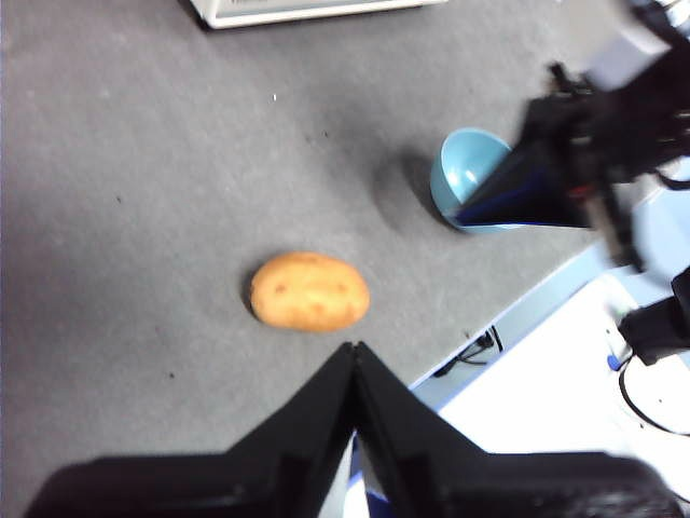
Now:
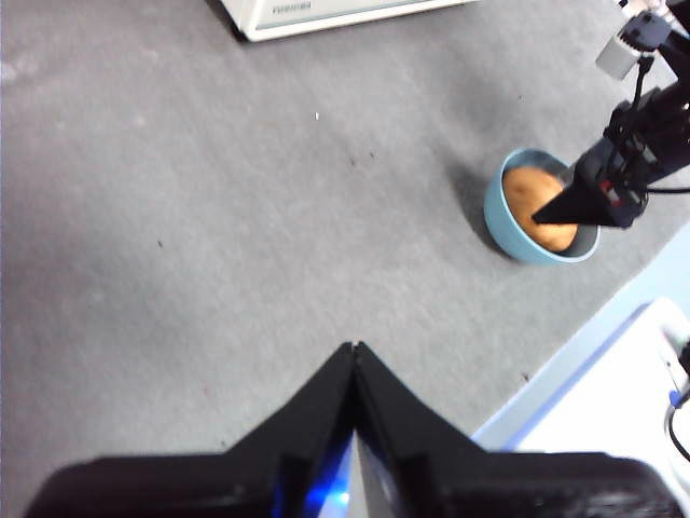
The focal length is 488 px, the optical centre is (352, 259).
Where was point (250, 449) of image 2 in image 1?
on the gripper
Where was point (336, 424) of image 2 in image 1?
on the gripper
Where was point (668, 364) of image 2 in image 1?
[608, 331]
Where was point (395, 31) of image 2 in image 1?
[352, 28]
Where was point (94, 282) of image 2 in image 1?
[55, 228]
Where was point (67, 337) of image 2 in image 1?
[27, 274]
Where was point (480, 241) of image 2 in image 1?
[427, 213]
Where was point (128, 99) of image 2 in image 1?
[96, 74]
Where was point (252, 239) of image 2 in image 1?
[208, 200]
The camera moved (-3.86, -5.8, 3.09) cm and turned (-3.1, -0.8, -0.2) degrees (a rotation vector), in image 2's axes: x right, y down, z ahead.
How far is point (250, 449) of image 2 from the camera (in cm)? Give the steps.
Match in image 1: it moves with the camera, so can't triangulate
Estimated depth ≈ 7.9 cm
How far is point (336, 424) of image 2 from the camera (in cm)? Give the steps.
Match in image 1: it moves with the camera, so can't triangulate
Estimated depth ≈ 9.4 cm
